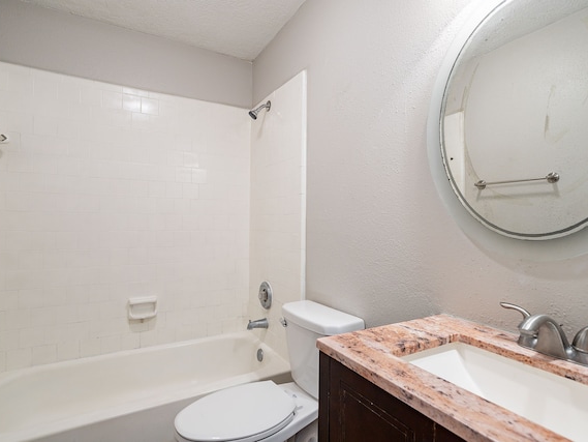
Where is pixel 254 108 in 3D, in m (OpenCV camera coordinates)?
(-0.32, -0.92, 2.49)

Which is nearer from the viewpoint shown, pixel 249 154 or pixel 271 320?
pixel 271 320

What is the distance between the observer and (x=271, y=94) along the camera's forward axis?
220 cm

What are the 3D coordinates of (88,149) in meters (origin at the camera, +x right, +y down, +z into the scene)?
(-1.36, -0.47, 2.04)

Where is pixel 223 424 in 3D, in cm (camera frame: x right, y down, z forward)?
(-28, 80, 120)

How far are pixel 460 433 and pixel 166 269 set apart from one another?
2143 millimetres

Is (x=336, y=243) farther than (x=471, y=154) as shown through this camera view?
Yes

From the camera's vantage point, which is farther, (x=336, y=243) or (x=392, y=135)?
(x=336, y=243)

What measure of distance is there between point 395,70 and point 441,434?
1.20 m

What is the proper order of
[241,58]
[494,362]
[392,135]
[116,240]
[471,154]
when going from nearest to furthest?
[494,362]
[471,154]
[392,135]
[116,240]
[241,58]

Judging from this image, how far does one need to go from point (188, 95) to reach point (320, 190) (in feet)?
4.58

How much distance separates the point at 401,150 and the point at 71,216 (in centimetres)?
205

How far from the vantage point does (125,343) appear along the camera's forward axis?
2.13 metres

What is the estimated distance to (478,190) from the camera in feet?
3.03

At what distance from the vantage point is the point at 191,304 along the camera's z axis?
2.33m

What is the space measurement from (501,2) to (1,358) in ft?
9.52

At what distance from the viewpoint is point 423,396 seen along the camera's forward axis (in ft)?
1.76

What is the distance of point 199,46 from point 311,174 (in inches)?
57.4

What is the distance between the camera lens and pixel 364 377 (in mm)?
658

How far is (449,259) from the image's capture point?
3.29 feet

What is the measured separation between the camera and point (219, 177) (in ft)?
8.00

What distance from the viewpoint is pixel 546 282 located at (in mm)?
775

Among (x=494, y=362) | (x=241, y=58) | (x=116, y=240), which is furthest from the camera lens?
(x=241, y=58)
